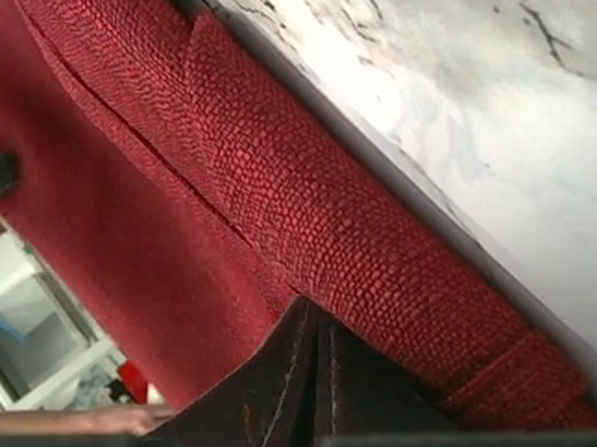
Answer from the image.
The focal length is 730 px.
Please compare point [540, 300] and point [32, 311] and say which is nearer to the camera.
point [540, 300]
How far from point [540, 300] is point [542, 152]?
roughly 2.6 centimetres
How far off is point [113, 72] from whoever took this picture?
roughly 13.9 centimetres
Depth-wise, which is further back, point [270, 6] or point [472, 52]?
point [270, 6]
